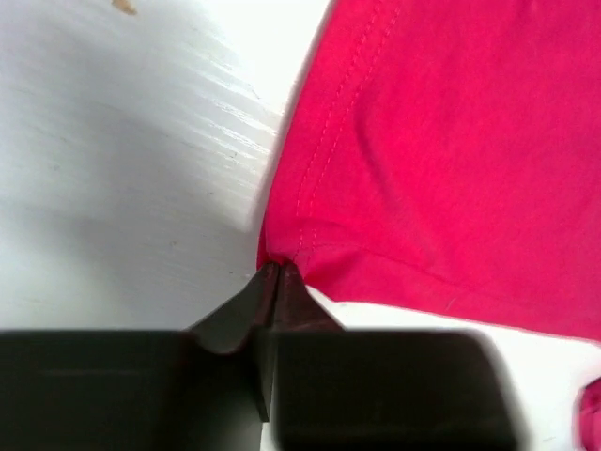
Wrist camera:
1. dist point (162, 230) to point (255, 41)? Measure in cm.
7.3
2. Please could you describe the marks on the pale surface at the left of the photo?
Fine streaks and scuffs
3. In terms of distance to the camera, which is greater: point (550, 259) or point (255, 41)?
point (550, 259)
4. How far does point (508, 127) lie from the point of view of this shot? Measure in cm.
14.3
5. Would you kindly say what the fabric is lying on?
The fabric is lying on a white, slightly shiny surface.
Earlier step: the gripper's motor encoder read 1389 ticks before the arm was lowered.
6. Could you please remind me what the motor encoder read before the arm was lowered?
The motor encoder read 1389 ticks.
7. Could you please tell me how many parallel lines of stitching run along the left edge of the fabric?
Two lines
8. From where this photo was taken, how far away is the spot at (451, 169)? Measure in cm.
14.9
